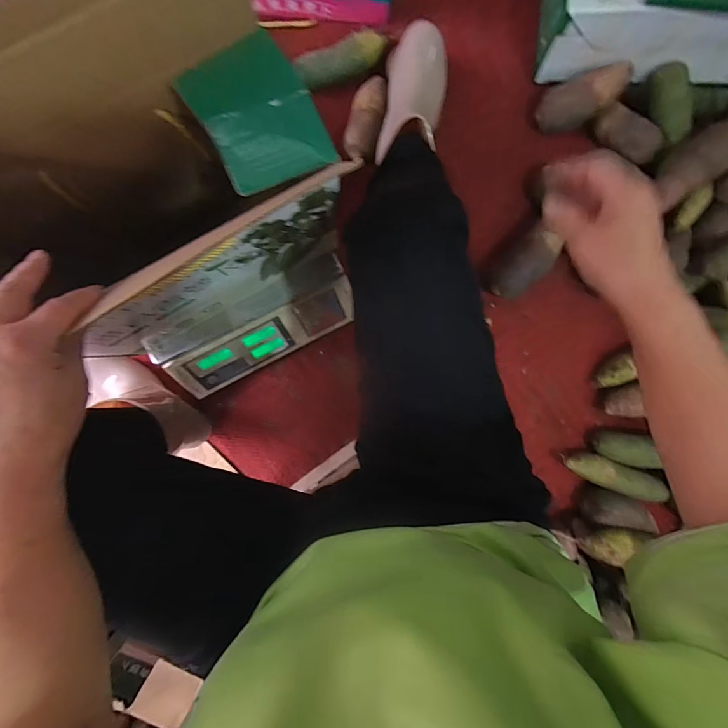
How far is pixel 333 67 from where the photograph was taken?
2.097 feet

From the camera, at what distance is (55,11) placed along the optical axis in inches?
9.60

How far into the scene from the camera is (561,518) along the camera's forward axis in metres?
0.729

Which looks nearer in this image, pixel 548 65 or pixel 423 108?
pixel 423 108

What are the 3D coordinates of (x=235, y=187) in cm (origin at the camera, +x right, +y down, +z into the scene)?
(-10.7, -14.7, 31.2)

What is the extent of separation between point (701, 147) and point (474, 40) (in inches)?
16.95

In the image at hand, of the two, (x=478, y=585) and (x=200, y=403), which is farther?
(x=200, y=403)

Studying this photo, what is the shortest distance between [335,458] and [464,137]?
68.6 centimetres

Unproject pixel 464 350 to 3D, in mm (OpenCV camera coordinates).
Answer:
(101, -13, 376)

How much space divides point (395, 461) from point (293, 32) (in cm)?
76.4

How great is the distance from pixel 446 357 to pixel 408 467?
0.466 ft

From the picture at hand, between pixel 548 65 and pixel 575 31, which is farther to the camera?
pixel 548 65

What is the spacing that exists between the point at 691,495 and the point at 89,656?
1.435 ft

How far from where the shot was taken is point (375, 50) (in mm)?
641

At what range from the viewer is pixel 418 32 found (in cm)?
55.5

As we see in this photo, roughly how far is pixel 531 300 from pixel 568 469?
341 millimetres

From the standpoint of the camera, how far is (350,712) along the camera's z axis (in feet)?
0.602

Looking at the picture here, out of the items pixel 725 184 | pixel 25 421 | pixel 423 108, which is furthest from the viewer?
pixel 725 184

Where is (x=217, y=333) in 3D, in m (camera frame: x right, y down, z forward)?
(-0.238, -0.049, 0.606)

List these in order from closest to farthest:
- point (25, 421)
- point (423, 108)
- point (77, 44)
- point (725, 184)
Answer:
point (25, 421), point (77, 44), point (423, 108), point (725, 184)

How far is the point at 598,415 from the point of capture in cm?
71.7

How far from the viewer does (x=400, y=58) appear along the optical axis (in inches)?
22.91

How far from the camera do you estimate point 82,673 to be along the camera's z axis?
0.250 meters
